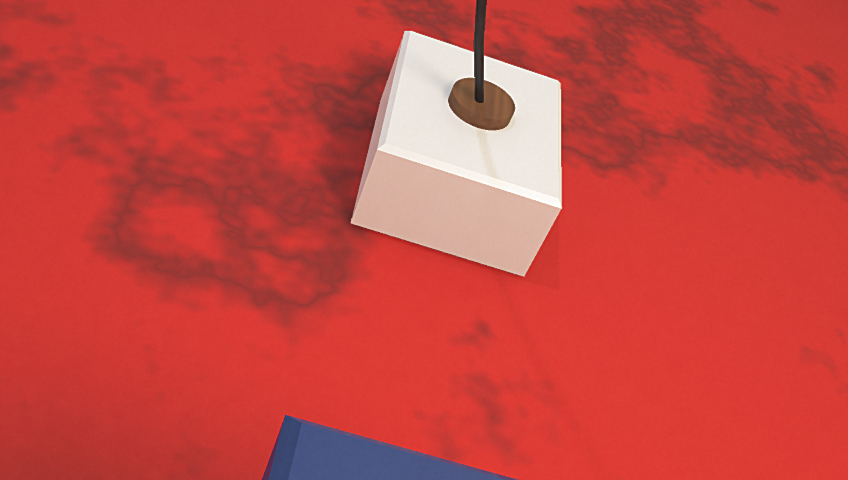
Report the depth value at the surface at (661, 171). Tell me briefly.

Roughly 43.5 centimeters.

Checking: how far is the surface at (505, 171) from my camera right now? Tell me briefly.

About 33.3 centimeters.

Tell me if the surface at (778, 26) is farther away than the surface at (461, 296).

Yes.

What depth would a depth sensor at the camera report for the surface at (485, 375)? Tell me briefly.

Looks like 31.6 centimeters.

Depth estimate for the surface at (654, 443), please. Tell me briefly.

That's 31.8 centimeters.

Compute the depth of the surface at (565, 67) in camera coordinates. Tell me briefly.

It's 47.5 centimeters away.

